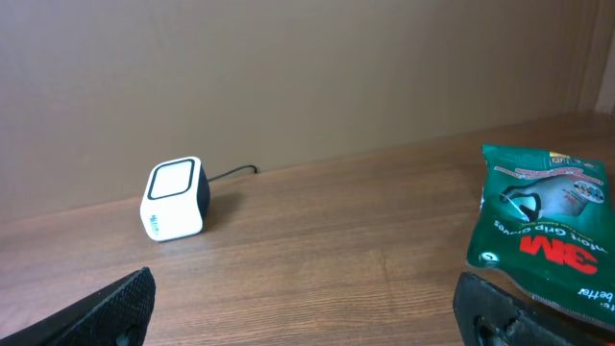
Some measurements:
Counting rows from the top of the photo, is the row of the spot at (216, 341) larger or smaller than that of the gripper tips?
larger
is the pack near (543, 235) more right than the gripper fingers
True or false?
true
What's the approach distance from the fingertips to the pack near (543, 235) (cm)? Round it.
17
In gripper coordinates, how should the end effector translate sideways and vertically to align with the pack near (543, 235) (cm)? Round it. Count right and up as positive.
(23, -11)
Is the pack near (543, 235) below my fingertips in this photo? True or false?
false
